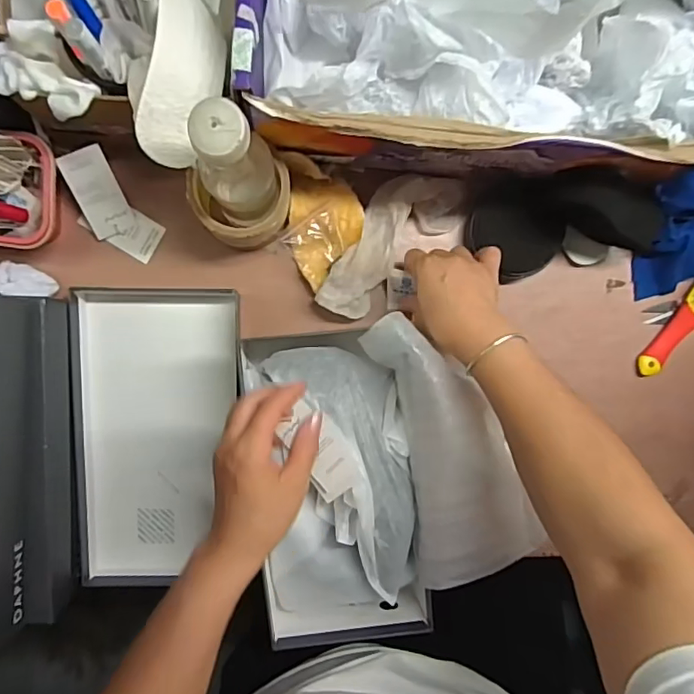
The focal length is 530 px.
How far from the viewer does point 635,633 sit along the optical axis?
0.306 m

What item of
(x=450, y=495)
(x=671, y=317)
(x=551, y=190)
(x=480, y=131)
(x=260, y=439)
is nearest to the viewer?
(x=260, y=439)

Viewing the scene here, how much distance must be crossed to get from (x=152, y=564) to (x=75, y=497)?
13.6 centimetres

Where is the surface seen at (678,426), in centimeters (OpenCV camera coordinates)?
(36.4, 9.1, 60.2)

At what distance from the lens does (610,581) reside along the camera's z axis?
331 millimetres

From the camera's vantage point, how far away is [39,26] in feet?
1.385

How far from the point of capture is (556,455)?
380mm

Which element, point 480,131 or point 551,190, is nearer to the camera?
point 480,131

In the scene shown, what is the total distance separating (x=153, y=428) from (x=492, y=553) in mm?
381

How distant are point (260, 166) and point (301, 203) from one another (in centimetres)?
7.6

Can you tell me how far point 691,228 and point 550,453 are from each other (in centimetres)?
34.0

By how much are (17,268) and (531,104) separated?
496 mm

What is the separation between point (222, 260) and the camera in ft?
1.814

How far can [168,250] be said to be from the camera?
1.807 ft

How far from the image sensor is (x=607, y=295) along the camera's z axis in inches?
23.54

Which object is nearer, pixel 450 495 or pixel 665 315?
pixel 450 495

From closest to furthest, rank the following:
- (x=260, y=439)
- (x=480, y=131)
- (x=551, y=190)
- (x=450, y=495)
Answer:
(x=260, y=439) → (x=480, y=131) → (x=450, y=495) → (x=551, y=190)

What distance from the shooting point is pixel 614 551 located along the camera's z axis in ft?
1.104

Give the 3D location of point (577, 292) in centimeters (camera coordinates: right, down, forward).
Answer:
(24.4, -5.5, 59.0)

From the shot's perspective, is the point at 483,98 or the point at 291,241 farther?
the point at 291,241

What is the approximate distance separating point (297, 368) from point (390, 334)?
90mm

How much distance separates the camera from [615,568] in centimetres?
33.3

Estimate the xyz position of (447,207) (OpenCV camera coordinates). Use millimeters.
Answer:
(100, -139, 565)
